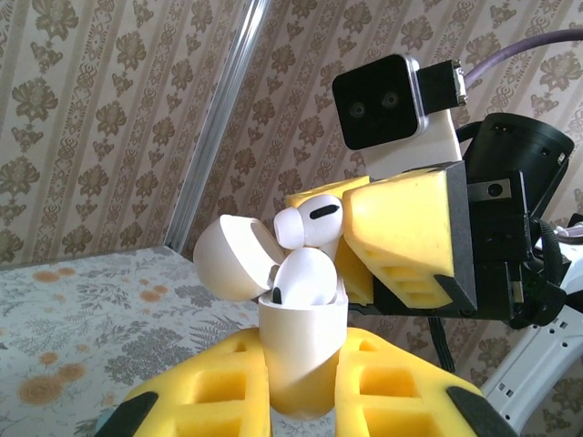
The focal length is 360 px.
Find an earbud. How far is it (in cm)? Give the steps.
Position in the image: (306, 278)
Edges: (275, 277), (336, 277)
Span in the image = 336 - 275 = 61 px
True span: about 1.5 cm
Depth = focal length * true span / span in the image = 360 * 1.5 / 61 = 8.9 cm
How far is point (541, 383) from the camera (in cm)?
40.8
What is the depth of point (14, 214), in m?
0.620
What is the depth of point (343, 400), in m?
0.061
